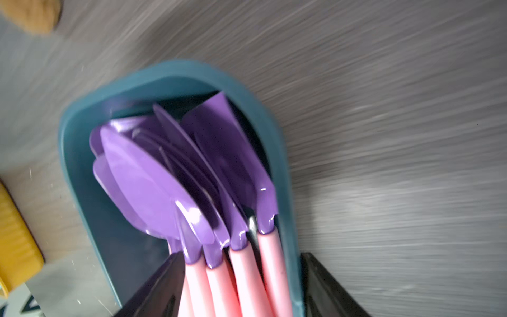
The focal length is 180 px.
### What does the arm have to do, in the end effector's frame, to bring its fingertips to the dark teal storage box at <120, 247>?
Left: 0.105 m, down: 0.041 m, forward: 0.040 m

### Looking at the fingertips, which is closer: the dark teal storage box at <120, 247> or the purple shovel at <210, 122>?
The purple shovel

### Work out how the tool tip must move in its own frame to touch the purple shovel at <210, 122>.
Left: 0.021 m, up: 0.059 m, forward: 0.042 m

